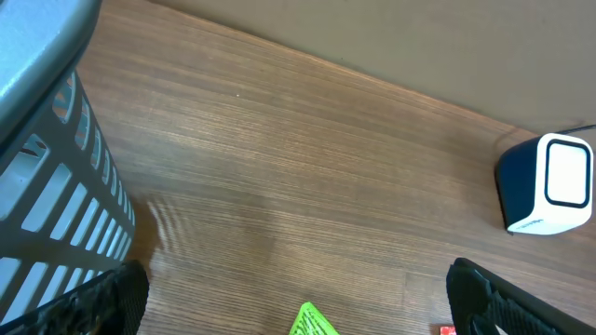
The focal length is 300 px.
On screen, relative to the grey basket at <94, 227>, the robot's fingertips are lower.
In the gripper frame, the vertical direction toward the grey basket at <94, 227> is down.
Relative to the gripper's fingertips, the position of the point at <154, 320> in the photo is lower.
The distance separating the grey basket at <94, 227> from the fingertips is 16.3 centimeters.
